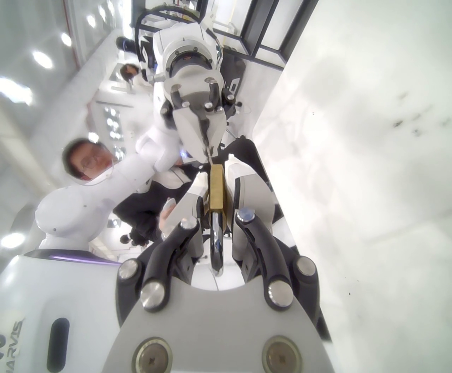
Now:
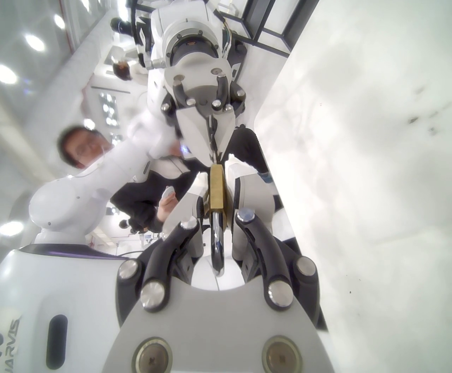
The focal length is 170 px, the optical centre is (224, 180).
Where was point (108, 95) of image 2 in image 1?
[112, 109]
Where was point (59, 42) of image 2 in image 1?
[66, 59]
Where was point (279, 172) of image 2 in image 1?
[277, 180]
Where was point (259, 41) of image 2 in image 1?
[256, 57]
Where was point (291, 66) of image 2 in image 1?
[284, 78]
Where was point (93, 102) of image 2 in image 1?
[97, 116]
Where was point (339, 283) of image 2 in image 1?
[338, 285]
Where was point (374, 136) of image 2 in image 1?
[362, 139]
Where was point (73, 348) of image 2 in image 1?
[73, 351]
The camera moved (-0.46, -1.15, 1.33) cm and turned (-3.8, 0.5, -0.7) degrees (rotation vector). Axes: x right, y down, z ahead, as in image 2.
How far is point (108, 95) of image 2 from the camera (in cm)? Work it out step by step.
Same point in image 1: (112, 109)
Lens distortion: too large to triangulate
Depth by eye ~ 408.8 cm
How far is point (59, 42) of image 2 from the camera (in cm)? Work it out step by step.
Same point in image 1: (66, 59)
Lens distortion: too large to triangulate
Depth by eye ~ 311.4 cm
